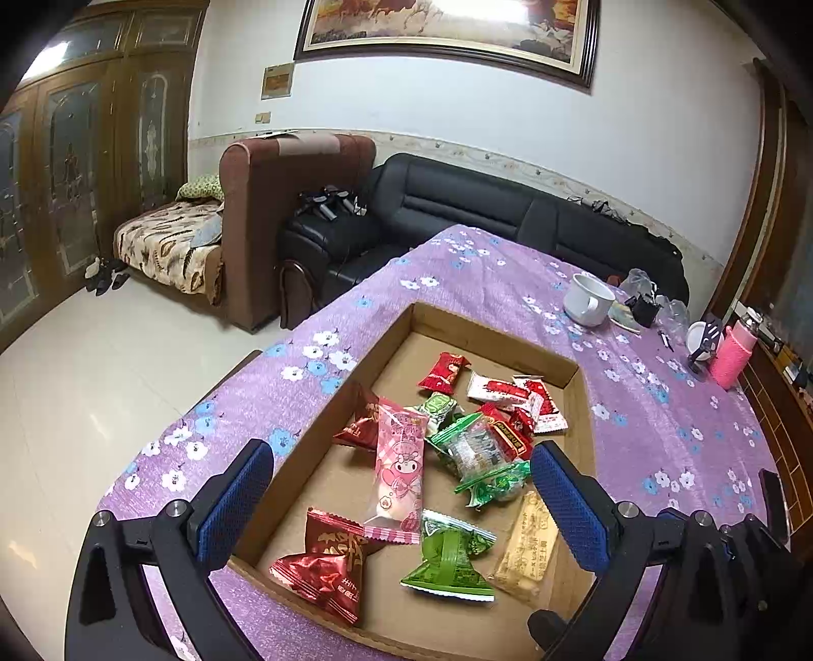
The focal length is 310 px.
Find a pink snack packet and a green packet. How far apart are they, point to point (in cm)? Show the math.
Pink snack packet: pixel (399, 471), depth ~ 18.5 cm
Green packet: pixel (447, 562), depth ~ 14.0 cm
Offset in the image plane ~ 4.8 cm
Depth offset = 18.5 - 14.0 = 4.5 cm
Distance = sqrt(offset in the image plane**2 + depth offset**2) = sqrt(4.8**2 + 4.5**2) = 6.6 cm
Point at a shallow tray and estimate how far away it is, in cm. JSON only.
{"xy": [580, 402], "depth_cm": 27.5}
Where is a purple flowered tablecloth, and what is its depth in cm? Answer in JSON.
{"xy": [458, 275], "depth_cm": 49.9}
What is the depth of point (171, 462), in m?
0.173
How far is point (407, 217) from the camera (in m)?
1.494
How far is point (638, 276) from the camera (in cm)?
99.4
